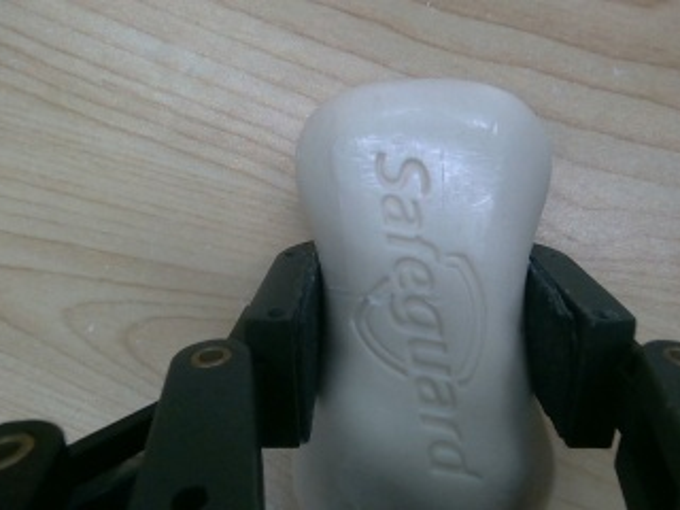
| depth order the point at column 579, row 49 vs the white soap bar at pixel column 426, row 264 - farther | The point at column 579, row 49 |
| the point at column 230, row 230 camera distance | 11 cm |
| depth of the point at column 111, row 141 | 12 cm |
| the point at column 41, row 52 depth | 12 cm |
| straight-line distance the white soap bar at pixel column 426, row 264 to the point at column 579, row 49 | 8 cm |
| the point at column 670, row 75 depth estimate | 11 cm |
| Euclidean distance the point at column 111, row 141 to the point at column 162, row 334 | 5 cm |
